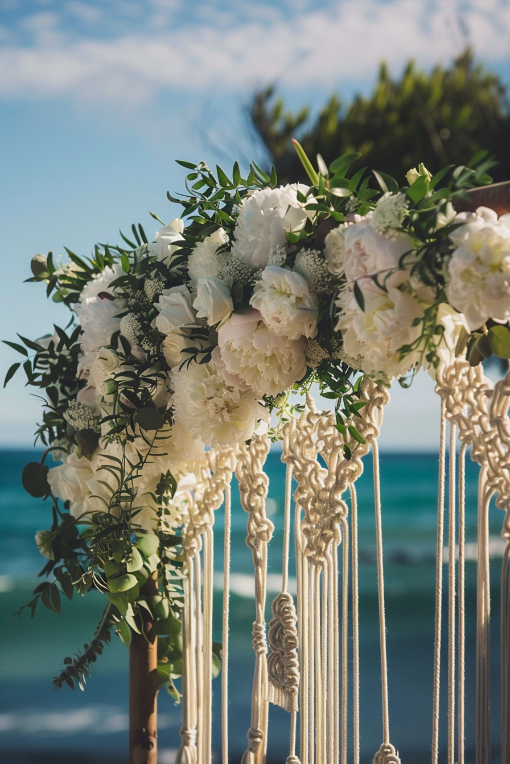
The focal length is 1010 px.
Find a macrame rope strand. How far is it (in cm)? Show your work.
Pixel: (381, 593)
Opposite edges: (374, 440), (385, 743)
Apparent size = sqrt((385 - 374)^2 + (743 - 440)^2) = 303 px
Physical size ≈ 36.6 cm
Depth = focal length * physical size / apparent size = 1010 * 36.6 / 303 = 122.0 cm
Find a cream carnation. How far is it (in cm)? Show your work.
Pixel: (215, 406)
Opposite edges: (172, 377), (254, 431)
Apparent size = sqrt((254 - 172)^2 + (431 - 377)^2) = 98 px
Physical size ≈ 11.6 cm
Depth = focal length * physical size / apparent size = 1010 * 11.6 / 98 = 119.6 cm
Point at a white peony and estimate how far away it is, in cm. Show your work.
Pixel: (380, 329)
Opposite edges: (364, 284), (400, 376)
Apparent size = sqrt((400 - 364)^2 + (376 - 284)^2) = 99 px
Physical size ≈ 9.7 cm
Depth = focal length * physical size / apparent size = 1010 * 9.7 / 99 = 99.0 cm
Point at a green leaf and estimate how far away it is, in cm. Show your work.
Pixel: (305, 162)
Opposite edges: (292, 138), (317, 185)
Apparent size = sqrt((317 - 292)^2 + (185 - 138)^2) = 53 px
Physical size ≈ 5.7 cm
Depth = focal length * physical size / apparent size = 1010 * 5.7 / 53 = 108.6 cm
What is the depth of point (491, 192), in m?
1.032
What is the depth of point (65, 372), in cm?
143.5
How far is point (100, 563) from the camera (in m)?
1.371
